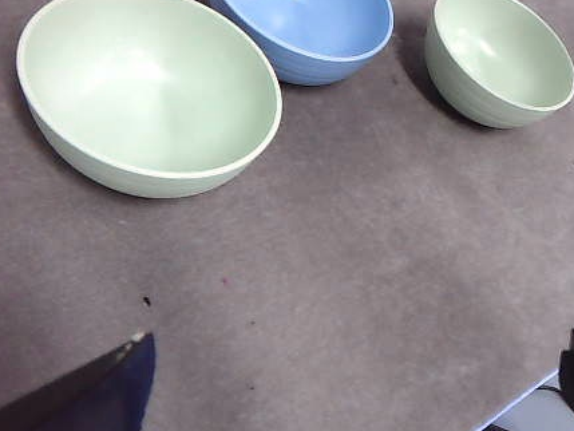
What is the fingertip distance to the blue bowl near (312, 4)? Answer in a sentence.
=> The separation between the fingertips and the blue bowl near (312, 4) measures 417 millimetres.
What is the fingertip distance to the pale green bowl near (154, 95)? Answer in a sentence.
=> The separation between the fingertips and the pale green bowl near (154, 95) measures 307 millimetres.
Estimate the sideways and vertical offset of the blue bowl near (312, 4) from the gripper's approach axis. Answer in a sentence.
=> To center the blue bowl near (312, 4) on the tool axis, the gripper moves 40 millimetres left and 70 millimetres up.
